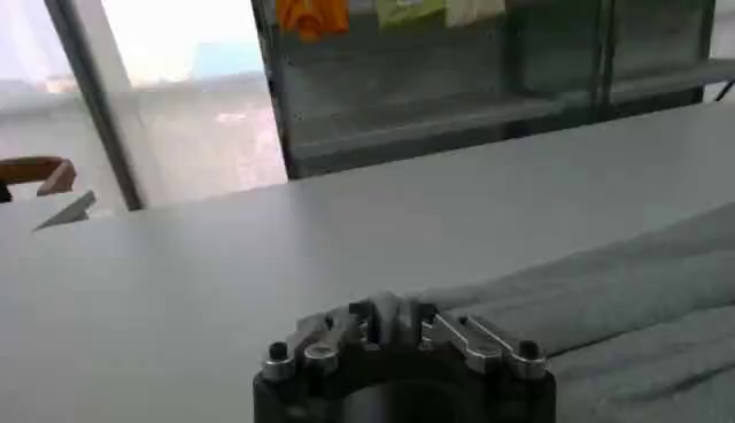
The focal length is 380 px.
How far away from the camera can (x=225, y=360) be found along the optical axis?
241 millimetres

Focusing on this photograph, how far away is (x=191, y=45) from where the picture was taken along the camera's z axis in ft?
4.786

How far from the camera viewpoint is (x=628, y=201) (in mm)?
373

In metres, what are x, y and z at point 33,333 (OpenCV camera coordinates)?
(-0.261, 0.092, 0.294)

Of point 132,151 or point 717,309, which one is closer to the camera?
point 717,309

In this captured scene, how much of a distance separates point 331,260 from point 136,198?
1620 mm

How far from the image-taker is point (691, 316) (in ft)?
0.748

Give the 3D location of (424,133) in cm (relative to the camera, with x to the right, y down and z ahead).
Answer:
(16.8, -24.8, 114.6)

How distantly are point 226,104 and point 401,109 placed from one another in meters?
0.729

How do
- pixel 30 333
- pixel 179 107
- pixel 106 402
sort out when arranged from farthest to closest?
pixel 179 107 > pixel 30 333 > pixel 106 402

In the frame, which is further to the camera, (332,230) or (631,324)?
(332,230)

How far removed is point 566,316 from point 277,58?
1.353 meters

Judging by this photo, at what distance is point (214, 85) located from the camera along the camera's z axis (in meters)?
1.523

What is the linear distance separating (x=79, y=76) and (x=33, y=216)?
116.2cm

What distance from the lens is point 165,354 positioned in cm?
25.2

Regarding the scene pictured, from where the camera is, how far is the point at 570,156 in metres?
0.520

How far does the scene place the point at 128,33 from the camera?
1.419 m

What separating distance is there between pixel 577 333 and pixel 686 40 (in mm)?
2146

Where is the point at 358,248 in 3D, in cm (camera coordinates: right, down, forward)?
(-0.9, 3.1, 35.5)

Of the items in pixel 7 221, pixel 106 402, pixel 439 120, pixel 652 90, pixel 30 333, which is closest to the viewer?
pixel 106 402

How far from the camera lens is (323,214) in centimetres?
44.3

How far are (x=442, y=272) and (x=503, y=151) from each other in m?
0.355
